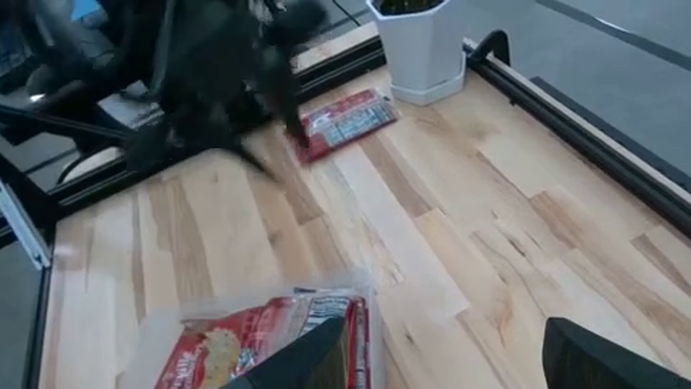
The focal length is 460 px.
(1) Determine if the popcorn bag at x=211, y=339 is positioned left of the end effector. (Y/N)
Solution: Y
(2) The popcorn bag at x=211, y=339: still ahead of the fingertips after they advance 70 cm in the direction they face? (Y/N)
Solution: N
